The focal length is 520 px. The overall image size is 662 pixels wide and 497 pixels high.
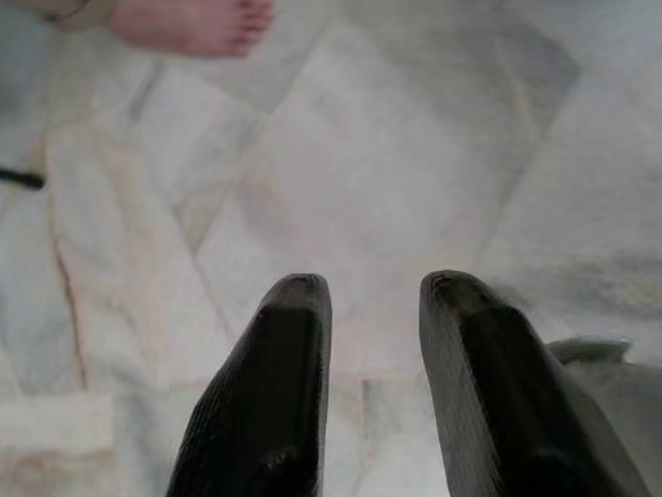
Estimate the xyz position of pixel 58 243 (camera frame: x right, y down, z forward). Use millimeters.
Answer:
(-433, -8, 839)

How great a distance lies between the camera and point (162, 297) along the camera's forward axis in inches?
30.73

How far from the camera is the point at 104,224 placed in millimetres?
819

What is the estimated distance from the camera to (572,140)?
65.2 cm

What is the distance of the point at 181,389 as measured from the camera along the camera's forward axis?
76.1 centimetres

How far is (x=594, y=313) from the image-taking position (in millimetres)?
626

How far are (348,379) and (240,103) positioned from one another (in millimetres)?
424

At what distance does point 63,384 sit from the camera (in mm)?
816

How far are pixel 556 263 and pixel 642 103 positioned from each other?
214 millimetres

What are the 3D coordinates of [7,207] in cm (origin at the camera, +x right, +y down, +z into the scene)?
(-53.3, -6.8, 86.9)

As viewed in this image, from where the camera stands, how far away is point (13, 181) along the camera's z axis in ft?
2.663

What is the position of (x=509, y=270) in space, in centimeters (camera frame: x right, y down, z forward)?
(22.4, 2.7, 65.3)

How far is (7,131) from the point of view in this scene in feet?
2.894

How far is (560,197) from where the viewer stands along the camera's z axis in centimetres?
64.8

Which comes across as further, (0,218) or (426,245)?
(0,218)

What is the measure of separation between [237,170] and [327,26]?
24.2 centimetres

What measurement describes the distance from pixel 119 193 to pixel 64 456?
0.414 m

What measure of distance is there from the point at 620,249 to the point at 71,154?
0.812 meters

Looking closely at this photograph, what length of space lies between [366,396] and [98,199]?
51.3cm

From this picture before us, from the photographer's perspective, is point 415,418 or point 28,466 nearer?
point 415,418
